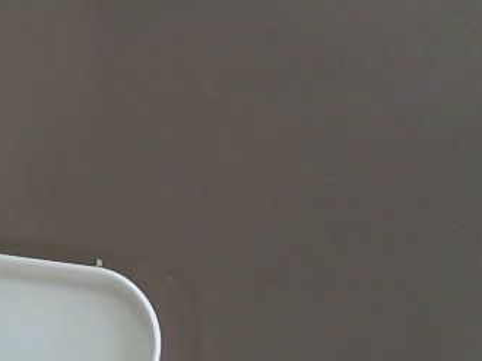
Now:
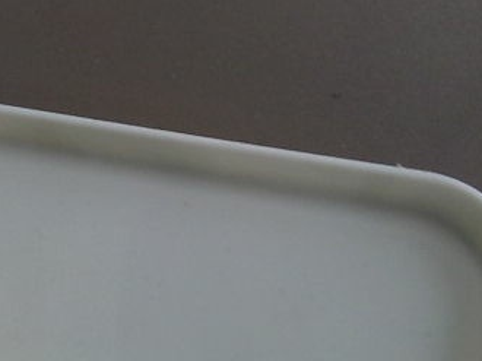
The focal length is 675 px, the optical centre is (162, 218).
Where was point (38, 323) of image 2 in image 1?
out of view
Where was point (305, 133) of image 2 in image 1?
[47, 244]
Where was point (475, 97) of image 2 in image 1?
[140, 219]
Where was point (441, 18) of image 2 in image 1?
[121, 170]
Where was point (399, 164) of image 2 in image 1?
[98, 261]
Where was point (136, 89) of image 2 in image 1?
out of view
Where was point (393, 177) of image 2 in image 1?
[87, 272]
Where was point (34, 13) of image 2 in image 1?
out of view
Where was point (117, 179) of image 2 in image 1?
out of view
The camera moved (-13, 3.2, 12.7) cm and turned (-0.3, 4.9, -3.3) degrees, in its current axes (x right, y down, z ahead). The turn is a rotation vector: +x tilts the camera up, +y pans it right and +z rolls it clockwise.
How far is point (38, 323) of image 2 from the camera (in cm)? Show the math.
Match in image 1: out of view, so can't triangulate
Depth by eye: about 20.9 cm
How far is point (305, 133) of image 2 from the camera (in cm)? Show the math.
Match in image 1: (47, 244)
Lens distortion: small
With the camera's turn undone = (47, 244) rotated by (0.3, -4.9, 3.3) degrees = (-15, 232)
Shift in x = -15 - 305 = -320 px
Pixels from centre = -15 - 162 = -177 px
Depth = (focal length * move right - pixels from centre * move ahead) / shift = (675 * (-13) - (-177) * 12.7) / (-320) = (-8775 - (-2247.9)) / (-320) = -6527.1 / (-320) = 20.4 cm
